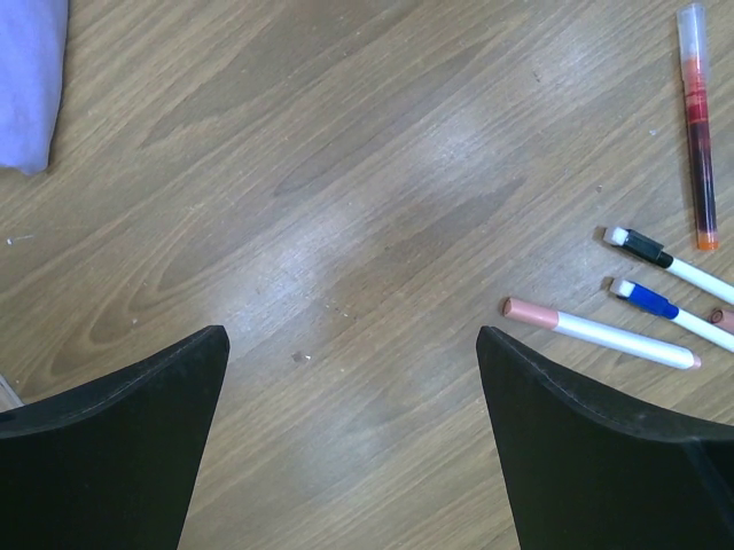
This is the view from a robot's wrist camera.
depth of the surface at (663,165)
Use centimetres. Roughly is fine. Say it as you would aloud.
twenty-seven centimetres
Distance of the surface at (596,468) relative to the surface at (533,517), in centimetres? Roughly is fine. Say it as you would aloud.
four centimetres
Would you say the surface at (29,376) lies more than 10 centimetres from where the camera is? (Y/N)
Y
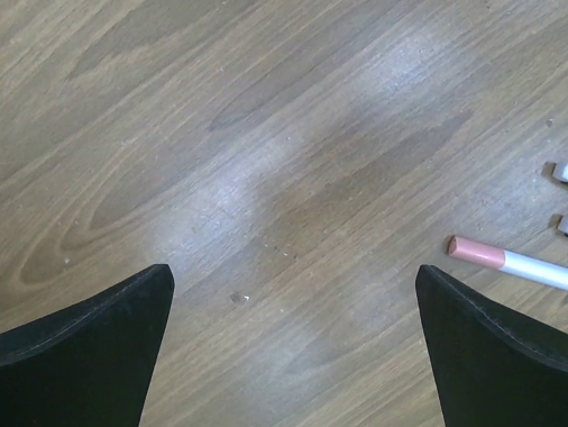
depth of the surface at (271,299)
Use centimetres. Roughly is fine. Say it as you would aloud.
twenty-seven centimetres
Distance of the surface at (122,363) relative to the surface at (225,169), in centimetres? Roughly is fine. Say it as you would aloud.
sixteen centimetres
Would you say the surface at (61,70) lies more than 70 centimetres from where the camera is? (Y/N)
N
